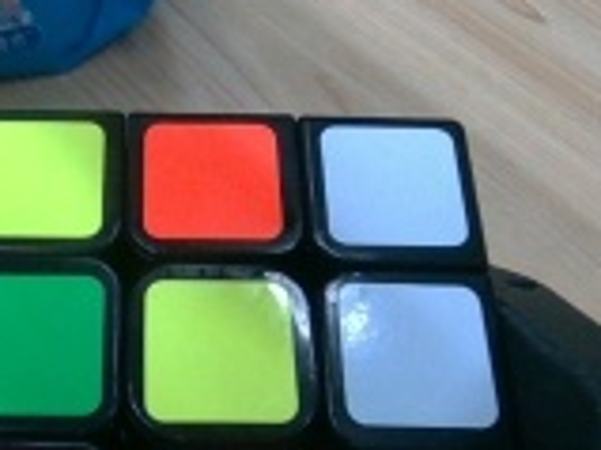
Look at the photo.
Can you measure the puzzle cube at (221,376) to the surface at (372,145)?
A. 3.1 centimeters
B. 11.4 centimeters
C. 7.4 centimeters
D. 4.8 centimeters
A
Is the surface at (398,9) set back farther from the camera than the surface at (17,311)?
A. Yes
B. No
A
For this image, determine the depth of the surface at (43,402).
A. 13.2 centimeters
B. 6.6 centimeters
B
